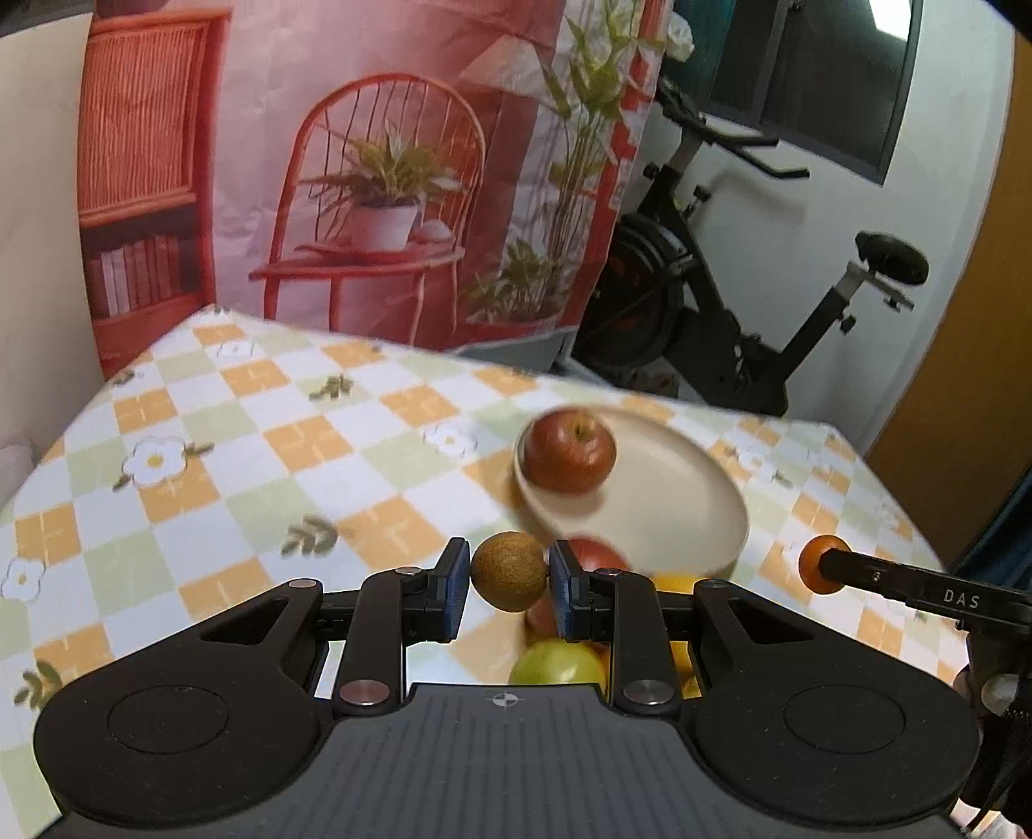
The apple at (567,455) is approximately 6.7 centimetres in width.
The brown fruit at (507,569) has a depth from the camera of 15.0 centimetres.
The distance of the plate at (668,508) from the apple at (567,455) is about 11.3 centimetres.
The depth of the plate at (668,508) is 37.7 centimetres.
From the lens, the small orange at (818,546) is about 23.9 centimetres away.
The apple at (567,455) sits 32.8 centimetres from the camera.
